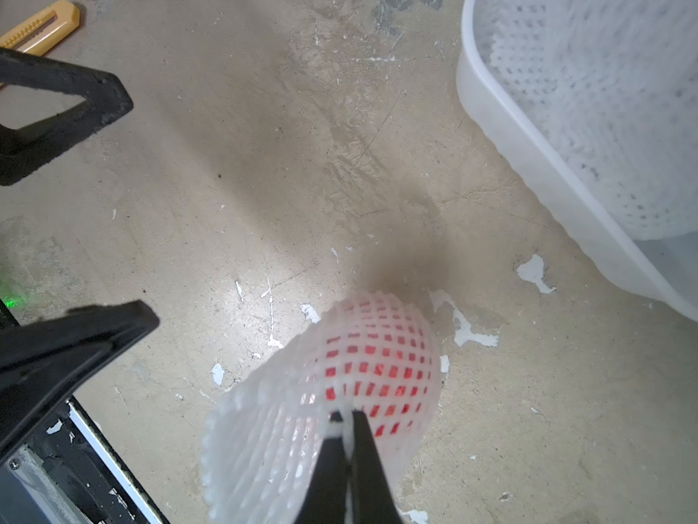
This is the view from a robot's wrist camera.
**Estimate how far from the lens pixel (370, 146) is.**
237 mm

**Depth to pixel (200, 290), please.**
257 mm

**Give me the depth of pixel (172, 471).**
268 mm

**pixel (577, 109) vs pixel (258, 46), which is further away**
Pixel (258, 46)

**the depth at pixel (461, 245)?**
234 mm

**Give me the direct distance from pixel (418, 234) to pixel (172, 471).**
297 mm

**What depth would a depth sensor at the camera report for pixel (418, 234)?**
236 mm

